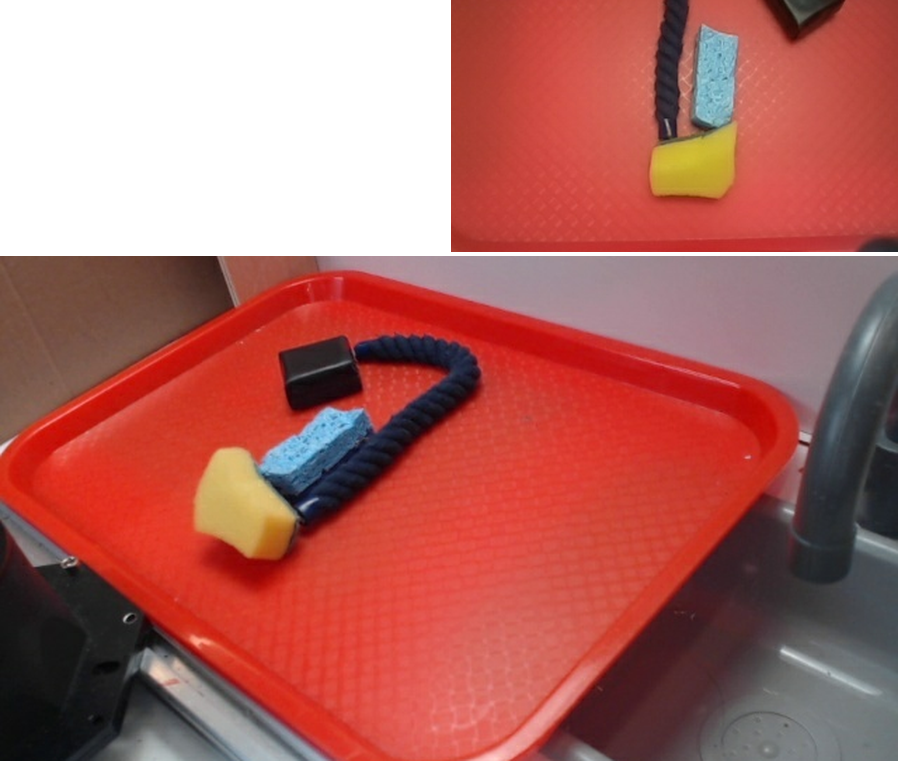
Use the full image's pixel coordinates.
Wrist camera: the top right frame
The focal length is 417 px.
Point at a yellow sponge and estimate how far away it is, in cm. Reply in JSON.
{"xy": [693, 162], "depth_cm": 28.8}
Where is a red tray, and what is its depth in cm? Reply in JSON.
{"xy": [542, 71], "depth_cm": 30.3}
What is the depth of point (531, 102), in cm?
30.1
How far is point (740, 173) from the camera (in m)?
0.299
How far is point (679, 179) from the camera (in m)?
0.288
